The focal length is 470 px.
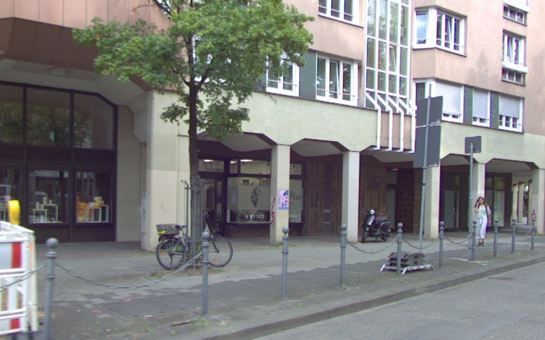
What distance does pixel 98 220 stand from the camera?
13563 millimetres

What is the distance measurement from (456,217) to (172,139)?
58.3ft

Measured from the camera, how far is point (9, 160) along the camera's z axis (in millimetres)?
12057

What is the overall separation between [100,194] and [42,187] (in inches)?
71.8

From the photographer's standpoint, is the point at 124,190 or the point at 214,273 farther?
the point at 124,190

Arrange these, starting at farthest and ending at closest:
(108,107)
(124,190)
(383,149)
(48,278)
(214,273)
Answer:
(383,149) → (108,107) → (124,190) → (214,273) → (48,278)

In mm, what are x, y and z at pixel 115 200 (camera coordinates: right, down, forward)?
(-4883, 902, 14004)

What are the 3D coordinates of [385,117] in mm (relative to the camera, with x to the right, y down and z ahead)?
(3968, -1802, 17860)

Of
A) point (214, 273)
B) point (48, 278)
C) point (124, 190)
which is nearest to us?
point (48, 278)

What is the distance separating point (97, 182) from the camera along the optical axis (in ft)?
52.3

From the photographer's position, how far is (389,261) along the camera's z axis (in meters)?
10.6

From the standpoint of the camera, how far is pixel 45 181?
13.1 meters

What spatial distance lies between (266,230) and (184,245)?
28.1 feet

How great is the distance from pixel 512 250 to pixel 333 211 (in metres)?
6.36

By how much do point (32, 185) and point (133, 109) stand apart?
12.5 feet

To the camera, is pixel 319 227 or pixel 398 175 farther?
pixel 398 175

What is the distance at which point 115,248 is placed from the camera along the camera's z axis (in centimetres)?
1186

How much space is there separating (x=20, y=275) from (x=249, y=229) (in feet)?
34.5

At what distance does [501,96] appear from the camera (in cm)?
2262

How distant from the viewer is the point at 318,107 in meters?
15.9

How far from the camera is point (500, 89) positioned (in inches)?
882

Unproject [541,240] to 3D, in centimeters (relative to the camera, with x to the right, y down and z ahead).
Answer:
(1040, 272, 2020)

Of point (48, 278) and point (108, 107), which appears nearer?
point (48, 278)
